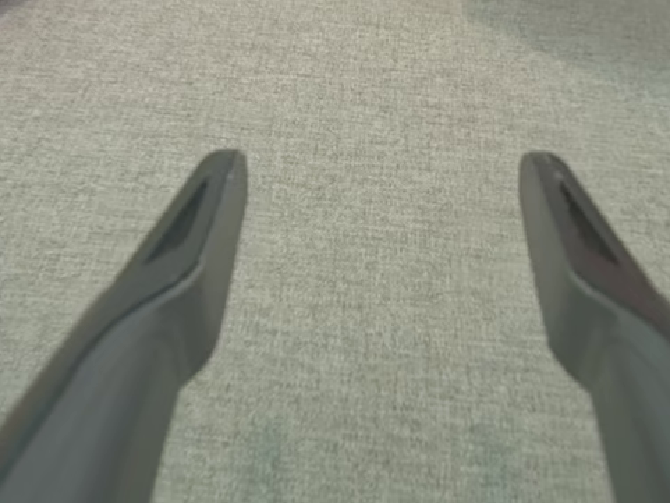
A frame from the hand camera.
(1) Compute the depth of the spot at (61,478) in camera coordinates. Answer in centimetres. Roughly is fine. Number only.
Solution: 6
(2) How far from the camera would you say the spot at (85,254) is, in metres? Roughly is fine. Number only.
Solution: 0.18
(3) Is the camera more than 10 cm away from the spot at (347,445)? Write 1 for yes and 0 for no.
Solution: 1
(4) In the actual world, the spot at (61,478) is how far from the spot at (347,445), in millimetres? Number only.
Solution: 100
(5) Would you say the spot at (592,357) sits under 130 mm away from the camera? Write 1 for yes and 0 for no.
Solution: 1
